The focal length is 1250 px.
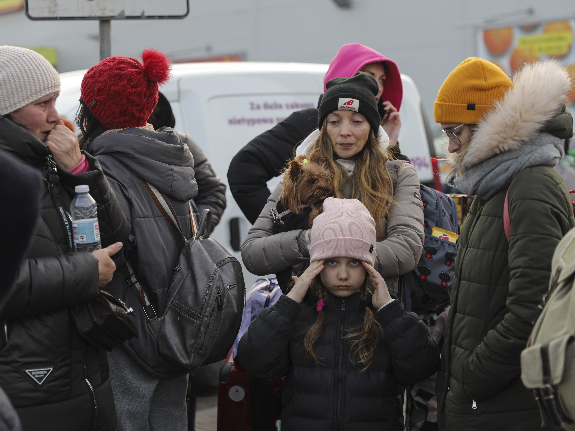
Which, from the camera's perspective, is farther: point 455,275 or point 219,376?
point 219,376

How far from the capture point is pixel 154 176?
16.1ft

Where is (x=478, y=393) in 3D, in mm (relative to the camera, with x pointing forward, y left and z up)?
(4045, -620, -578)

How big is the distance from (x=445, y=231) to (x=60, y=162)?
6.74 feet

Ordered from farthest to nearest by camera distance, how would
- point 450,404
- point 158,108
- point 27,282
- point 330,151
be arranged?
point 158,108
point 330,151
point 450,404
point 27,282

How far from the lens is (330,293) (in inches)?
194

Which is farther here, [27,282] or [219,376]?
[219,376]

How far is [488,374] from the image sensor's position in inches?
154

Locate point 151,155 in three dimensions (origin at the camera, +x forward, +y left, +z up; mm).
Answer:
(4943, 536, 236)

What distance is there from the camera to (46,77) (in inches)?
163

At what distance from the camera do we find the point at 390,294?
16.6ft

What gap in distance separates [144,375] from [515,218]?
5.52 feet

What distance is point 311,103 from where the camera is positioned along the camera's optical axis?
32.4 ft

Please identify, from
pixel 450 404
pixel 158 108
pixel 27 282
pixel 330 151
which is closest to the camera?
pixel 27 282

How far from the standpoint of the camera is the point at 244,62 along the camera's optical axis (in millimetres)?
10551

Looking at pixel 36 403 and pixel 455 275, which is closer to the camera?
pixel 36 403

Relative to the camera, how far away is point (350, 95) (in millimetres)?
5502

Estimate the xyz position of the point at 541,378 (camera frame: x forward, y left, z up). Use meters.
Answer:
(3.00, -0.61, -0.39)

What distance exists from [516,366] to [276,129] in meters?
3.35

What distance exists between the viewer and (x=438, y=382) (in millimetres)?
4616

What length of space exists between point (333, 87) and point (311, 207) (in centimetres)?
67

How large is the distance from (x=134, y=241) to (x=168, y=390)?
0.71 metres

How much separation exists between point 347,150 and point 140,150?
1045mm
